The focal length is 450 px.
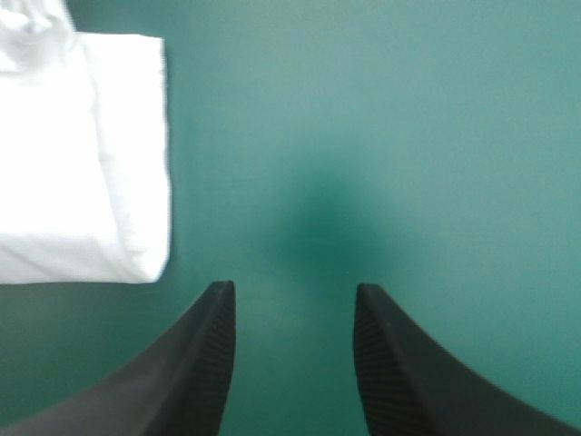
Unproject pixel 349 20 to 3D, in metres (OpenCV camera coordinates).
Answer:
(0.030, -0.087, 0.223)

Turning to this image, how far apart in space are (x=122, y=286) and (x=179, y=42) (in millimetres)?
129

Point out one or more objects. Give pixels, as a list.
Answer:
- T-shirt (82, 163)

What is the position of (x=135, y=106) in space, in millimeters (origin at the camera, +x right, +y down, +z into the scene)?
(-78, -46, 228)

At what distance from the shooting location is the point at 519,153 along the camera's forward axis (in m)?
0.217

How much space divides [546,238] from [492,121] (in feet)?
0.202

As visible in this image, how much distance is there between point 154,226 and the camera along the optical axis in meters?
0.229

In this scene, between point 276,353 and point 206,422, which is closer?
point 206,422

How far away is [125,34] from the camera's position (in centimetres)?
22.6

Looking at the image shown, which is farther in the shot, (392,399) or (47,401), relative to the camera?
(47,401)

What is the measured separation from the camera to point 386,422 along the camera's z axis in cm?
8.9

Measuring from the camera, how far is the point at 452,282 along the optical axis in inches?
8.67

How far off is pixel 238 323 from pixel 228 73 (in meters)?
0.128

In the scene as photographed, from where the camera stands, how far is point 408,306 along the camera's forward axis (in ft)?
0.729

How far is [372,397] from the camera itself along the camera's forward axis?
100 millimetres

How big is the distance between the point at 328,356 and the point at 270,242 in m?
0.064

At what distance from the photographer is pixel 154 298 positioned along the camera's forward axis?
0.762ft
